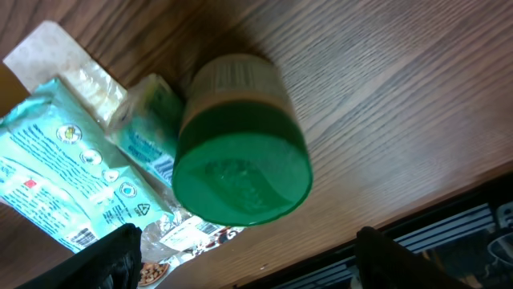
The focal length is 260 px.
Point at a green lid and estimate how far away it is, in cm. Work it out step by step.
Location: (243, 177)
Edges: (175, 163), (309, 163)
Apparent size = 309 - 175 = 134 px
Actual size: about 5.8 cm
Depth = focal length * actual size / apparent size = 260 * 5.8 / 134 = 11.3 cm
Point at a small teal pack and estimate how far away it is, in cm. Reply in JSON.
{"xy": [72, 185], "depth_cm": 17.6}
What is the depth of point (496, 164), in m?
0.264
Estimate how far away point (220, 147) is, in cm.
10.6
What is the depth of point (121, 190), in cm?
18.7
